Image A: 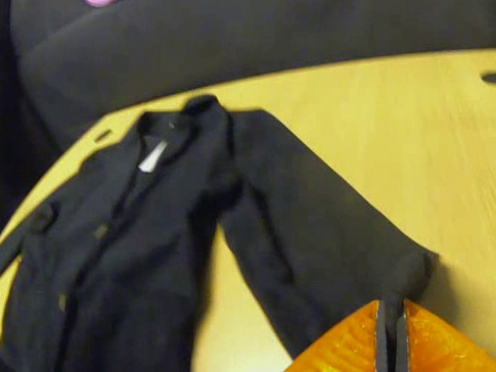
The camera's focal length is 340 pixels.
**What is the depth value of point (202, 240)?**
13.3 inches

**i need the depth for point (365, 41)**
24.3 inches

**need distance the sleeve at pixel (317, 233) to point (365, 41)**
21.2 inches

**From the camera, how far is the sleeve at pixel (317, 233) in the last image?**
11.3 inches

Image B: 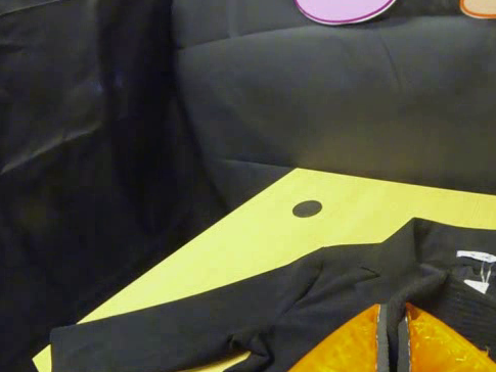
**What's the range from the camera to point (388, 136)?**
24.2 inches

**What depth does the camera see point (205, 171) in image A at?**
16.6 inches

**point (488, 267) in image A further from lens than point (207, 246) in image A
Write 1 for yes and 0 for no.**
0

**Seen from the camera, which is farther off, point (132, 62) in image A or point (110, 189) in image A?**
point (132, 62) in image A

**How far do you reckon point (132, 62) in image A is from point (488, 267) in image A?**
36.9 inches

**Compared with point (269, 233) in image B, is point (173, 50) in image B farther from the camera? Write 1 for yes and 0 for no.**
1

